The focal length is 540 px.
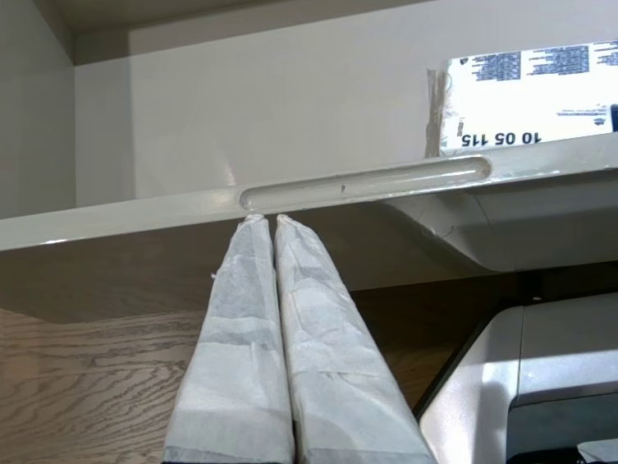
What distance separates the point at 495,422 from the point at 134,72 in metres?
0.53

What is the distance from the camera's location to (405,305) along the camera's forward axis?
83.9cm

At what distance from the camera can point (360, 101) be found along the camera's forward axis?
0.54m

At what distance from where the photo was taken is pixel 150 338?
869mm

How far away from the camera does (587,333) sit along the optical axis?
612 mm

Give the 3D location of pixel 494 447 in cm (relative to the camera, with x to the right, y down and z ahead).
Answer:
(19.0, 22.4, 57.8)

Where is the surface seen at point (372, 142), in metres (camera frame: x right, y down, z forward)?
(0.056, -0.083, 0.522)

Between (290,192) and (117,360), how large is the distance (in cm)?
71.2

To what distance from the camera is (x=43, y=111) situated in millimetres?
472

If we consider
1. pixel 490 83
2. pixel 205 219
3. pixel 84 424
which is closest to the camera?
pixel 205 219

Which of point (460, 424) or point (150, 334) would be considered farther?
point (150, 334)

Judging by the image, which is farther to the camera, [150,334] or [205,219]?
[150,334]

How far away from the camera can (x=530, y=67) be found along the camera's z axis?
489 mm

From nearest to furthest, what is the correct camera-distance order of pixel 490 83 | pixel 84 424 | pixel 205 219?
pixel 205 219 < pixel 490 83 < pixel 84 424

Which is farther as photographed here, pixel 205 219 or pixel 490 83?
pixel 490 83

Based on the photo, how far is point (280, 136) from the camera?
52.7 centimetres

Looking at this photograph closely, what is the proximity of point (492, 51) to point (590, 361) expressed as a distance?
33.4cm

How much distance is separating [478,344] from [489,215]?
34.1 centimetres

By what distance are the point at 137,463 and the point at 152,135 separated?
55.7 cm

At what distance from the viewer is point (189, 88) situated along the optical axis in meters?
0.55

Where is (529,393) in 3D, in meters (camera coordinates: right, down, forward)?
(0.228, 0.170, 0.593)

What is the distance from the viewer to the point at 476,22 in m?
0.56

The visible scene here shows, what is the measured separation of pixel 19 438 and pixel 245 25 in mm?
746
